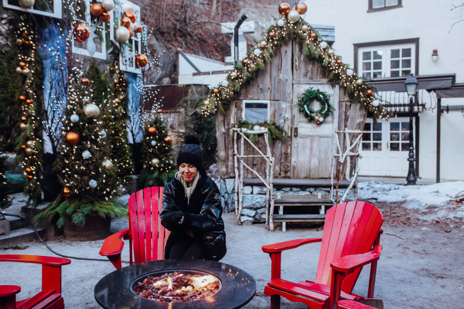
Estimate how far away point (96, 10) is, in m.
6.336
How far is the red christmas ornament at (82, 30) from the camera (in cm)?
616.4
